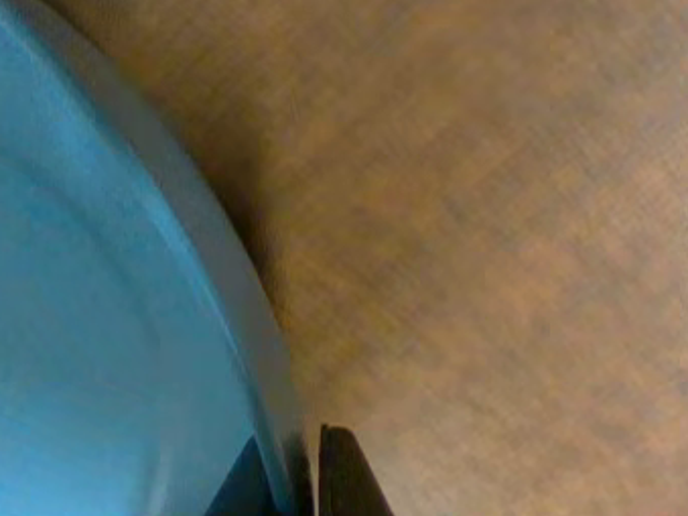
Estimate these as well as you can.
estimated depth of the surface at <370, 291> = 11.8 cm
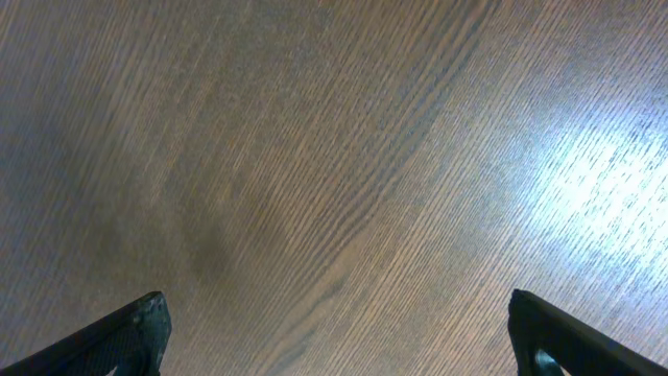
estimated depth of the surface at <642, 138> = 18.9 cm
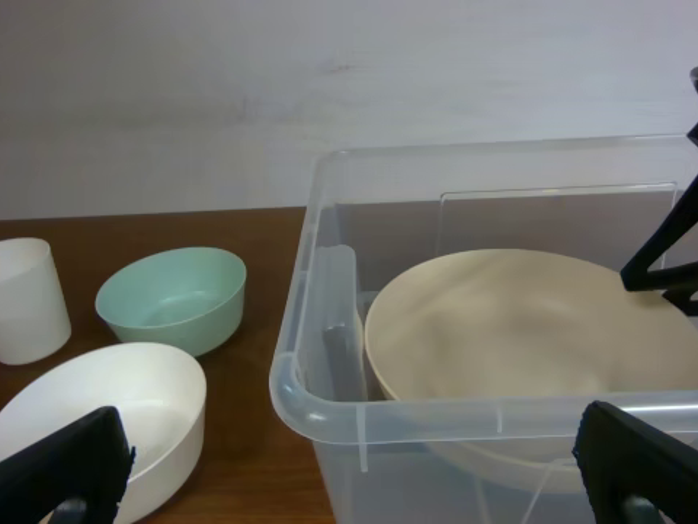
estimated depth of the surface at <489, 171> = 36.2 cm
